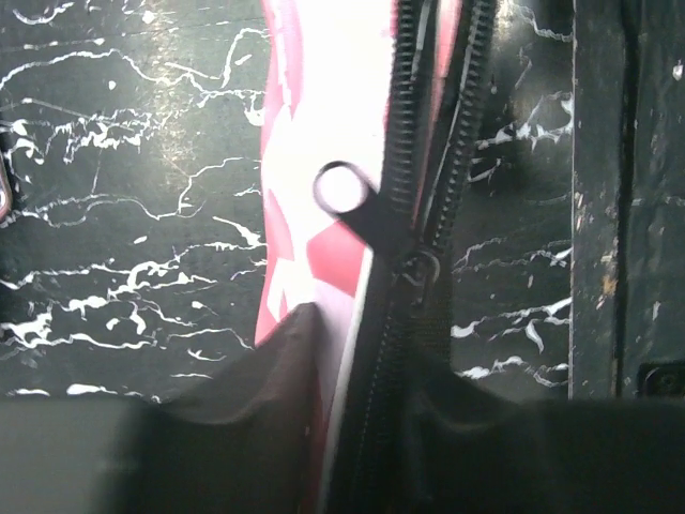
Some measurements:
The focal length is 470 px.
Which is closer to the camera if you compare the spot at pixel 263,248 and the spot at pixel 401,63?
the spot at pixel 401,63

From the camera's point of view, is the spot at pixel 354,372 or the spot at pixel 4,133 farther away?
the spot at pixel 4,133

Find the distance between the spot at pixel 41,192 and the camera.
32.4 centimetres

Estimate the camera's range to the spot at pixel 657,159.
28.5 centimetres

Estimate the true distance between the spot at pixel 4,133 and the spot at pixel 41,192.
4.4 centimetres

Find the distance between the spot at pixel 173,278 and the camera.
32.9 centimetres

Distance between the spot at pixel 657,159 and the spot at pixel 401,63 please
27.9 centimetres

